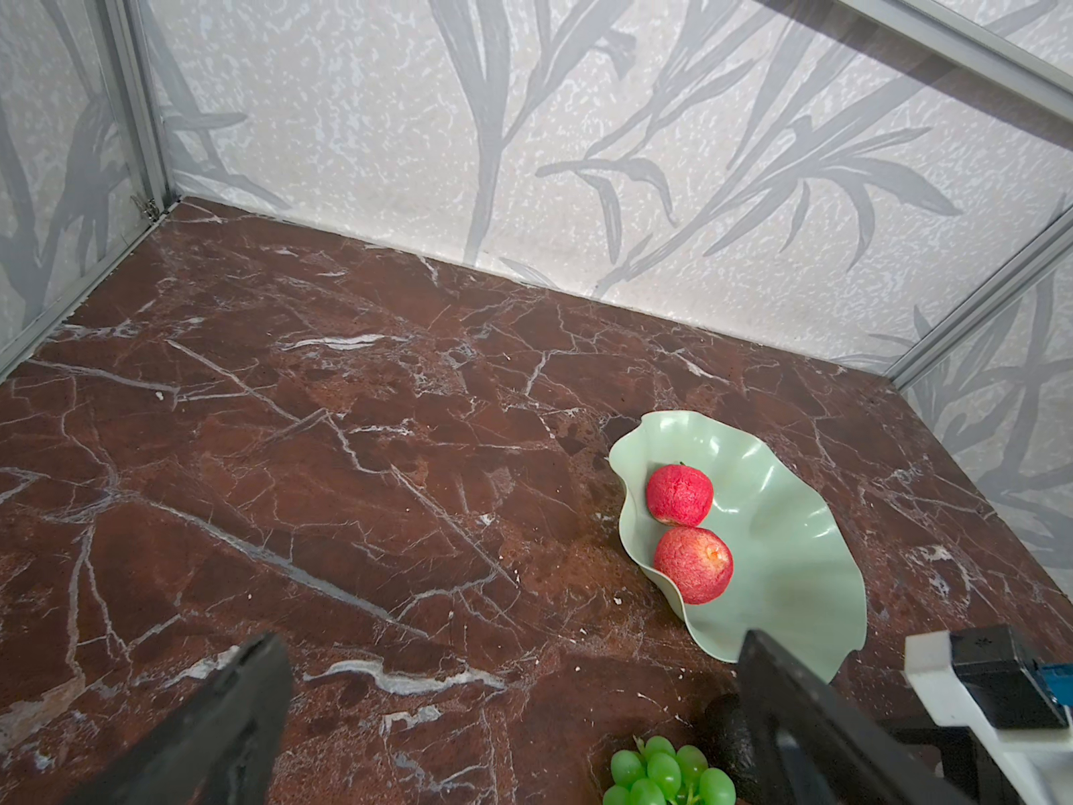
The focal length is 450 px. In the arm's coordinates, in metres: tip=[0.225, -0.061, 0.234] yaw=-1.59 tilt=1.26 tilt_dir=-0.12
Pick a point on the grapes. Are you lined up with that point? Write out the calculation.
Grapes: pixel (664, 773)
Spot straight below the gripper: (382, 801)
Offset right in the picture ≈ 0.151 m
Offset up in the picture ≈ 0.010 m
Picture right, in the arm's axes = (cos(yaw), sin(yaw)) = (cos(-1.59), sin(-1.59)) = (-0.019, -1.000)
Picture up, in the arm's axes = (-sin(yaw), cos(yaw)) = (1.000, -0.019)
Move = offset right × picture right + offset up × picture up = 0.151 × (-0.019, -1.000) + 0.010 × (1.000, -0.019) = (0.007, -0.151) m
New position = tip + move = (0.225, -0.061) + (0.007, -0.151) = (0.232, -0.212) m
Length of the move = √(0.007² + (-0.151)²) = 0.151 m
Lined up (within 0.02 m)? 0.151 ≥ 0.02, so no
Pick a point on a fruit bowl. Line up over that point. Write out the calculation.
Fruit bowl: pixel (791, 579)
Spot straight below the gripper: (382, 801)
Offset right in the picture ≈ 0.327 m
Offset up in the picture ≈ 0.146 m
Picture right, in the arm's axes = (cos(yaw), sin(yaw)) = (cos(-1.59), sin(-1.59)) = (-0.019, -1.000)
Picture up, in the arm's axes = (-sin(yaw), cos(yaw)) = (1.000, -0.019)
Move = offset right × picture right + offset up × picture up = 0.327 × (-0.019, -1.000) + 0.146 × (1.000, -0.019) = (0.140, -0.330) m
New position = tip + move = (0.225, -0.061) + (0.140, -0.330) = (0.365, -0.391) m
Length of the move = √(0.140² + (-0.330)²) = 0.358 m
Lined up to begin with (within 0.02 m)? 0.358 ≥ 0.02, so no
